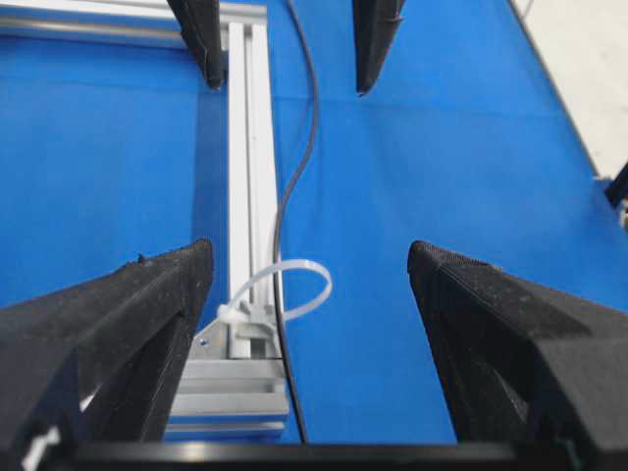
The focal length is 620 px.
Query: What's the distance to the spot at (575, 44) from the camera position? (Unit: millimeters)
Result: approximately 665mm
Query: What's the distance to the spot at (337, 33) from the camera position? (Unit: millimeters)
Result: approximately 569mm
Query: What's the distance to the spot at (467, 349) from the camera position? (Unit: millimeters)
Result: approximately 127mm
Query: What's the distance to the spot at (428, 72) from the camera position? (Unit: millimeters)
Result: approximately 553mm
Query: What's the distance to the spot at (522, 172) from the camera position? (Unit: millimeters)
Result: approximately 487mm
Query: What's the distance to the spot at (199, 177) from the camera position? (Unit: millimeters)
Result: approximately 428mm
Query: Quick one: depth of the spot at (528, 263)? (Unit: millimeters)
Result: approximately 426mm
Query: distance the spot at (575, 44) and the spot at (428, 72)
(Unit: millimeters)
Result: approximately 220mm
